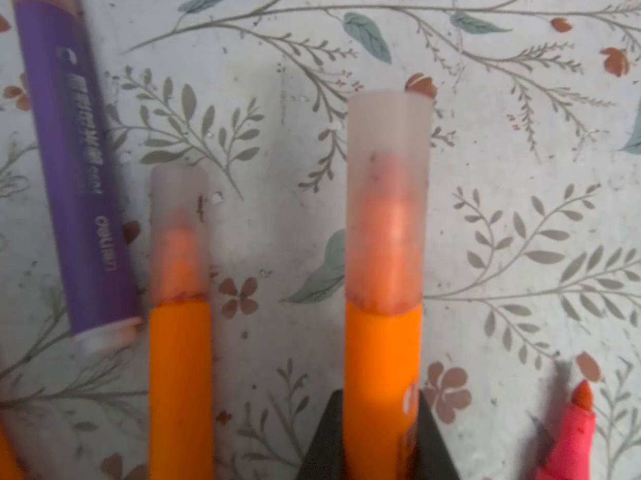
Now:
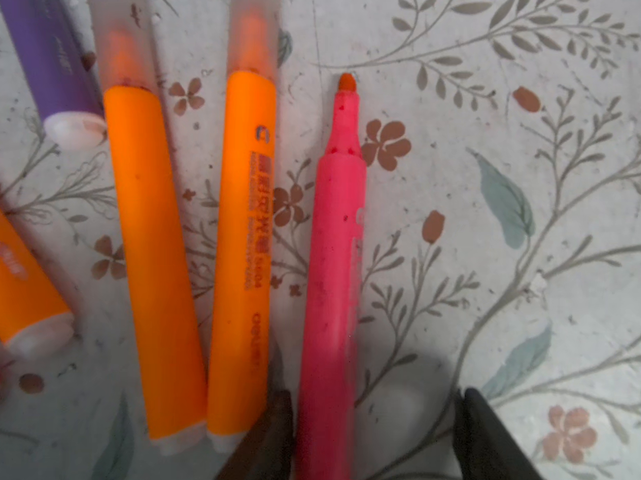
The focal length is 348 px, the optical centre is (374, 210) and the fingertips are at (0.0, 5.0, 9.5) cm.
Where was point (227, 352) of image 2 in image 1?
out of view
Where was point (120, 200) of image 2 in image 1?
[153, 448]
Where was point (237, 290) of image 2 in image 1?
out of view
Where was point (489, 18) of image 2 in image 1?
[561, 271]
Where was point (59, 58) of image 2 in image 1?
[103, 249]
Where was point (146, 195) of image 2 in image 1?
[187, 448]
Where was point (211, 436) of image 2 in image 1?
out of view
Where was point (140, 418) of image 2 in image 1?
out of view
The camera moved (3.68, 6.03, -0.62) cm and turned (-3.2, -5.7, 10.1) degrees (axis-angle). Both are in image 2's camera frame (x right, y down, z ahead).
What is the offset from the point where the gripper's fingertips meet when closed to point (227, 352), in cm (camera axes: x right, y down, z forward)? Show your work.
In image 1: out of view, so can't triangulate
Estimated depth ≈ 9.2 cm
Right of the camera ≈ -3.9 cm
Down from the camera ≈ 3.5 cm
From the fingertips = (right, down, depth) - fingertips = (-3.9, 3.5, 9.2) - (0.0, 5.0, 9.5) = (-3.9, -1.5, -0.3) cm
Between the fingers? maybe
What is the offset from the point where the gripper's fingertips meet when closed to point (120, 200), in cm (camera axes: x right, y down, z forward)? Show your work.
In image 1: (153, 448)
Lens distortion: small
With the camera's turn undone = (153, 448) rotated by (3.2, 5.7, -10.1) degrees = (244, 439)
Parallax in y = 439 - 200 = 239 px
Pixels from centre = 439 - 210 = 229 px
Depth = (focal length × move down - pixels from centre × move ahead) / parallax = (348 × 6.03 - 229 × (-0.62)) / 239 = (2098.44 - (-141.98)) / 239 = 2240.42 / 239 = 9.4 cm
Right of the camera = (x - centre x) × depth / focal length = (120 - 374) × 9.4 / 348 = -6.9 cm
Down from the camera = (y - centre y) × depth / focal length = (200 - 210) × 9.4 / 348 = -0.3 cm
From the fingertips = (right, down, depth) - fingertips = (-6.9, -0.3, 9.4) - (0.0, 5.0, 9.5) = (-6.9, -5.3, -0.1) cm
Between the fingers? no
